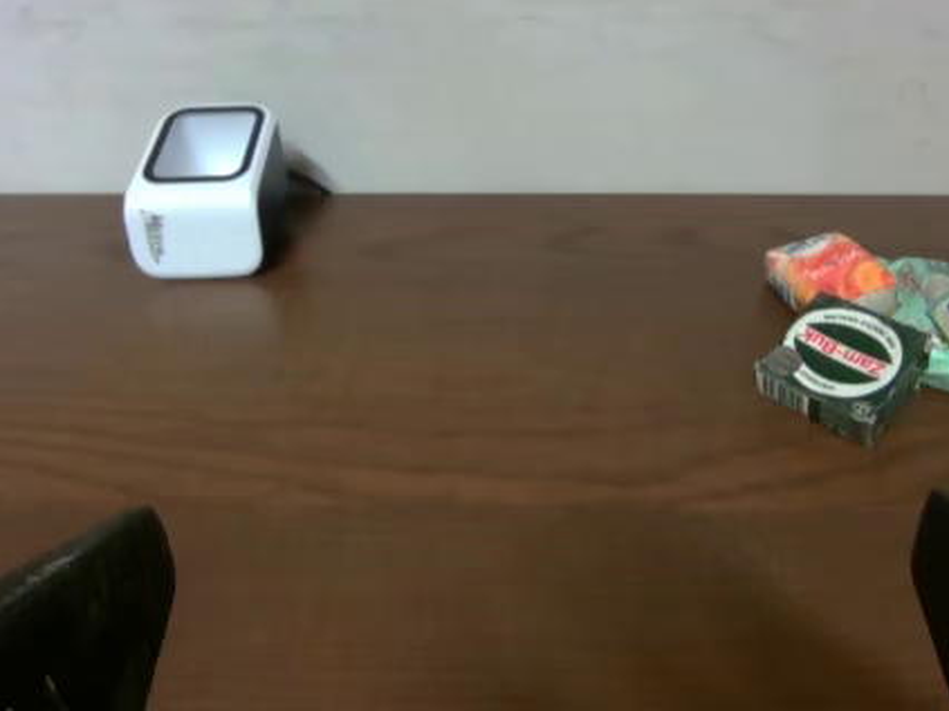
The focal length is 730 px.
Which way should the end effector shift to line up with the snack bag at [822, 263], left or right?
Right for the snack bag at [822, 263].
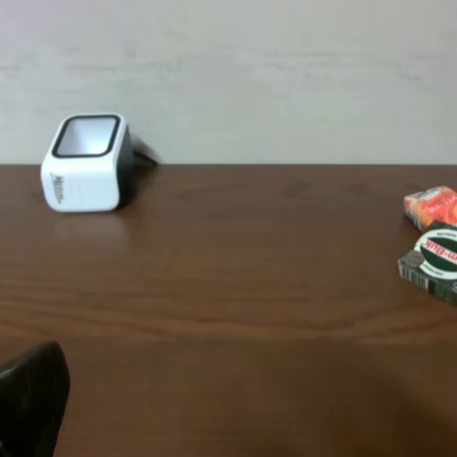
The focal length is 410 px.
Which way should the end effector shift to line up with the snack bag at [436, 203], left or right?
Right for the snack bag at [436, 203].
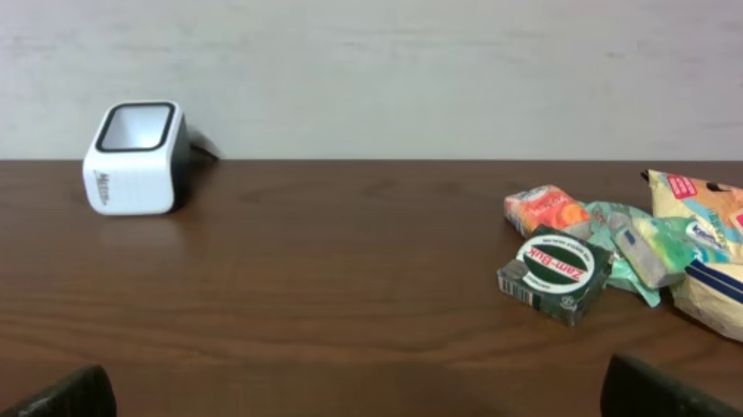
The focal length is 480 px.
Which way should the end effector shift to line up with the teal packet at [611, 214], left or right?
Right for the teal packet at [611, 214].
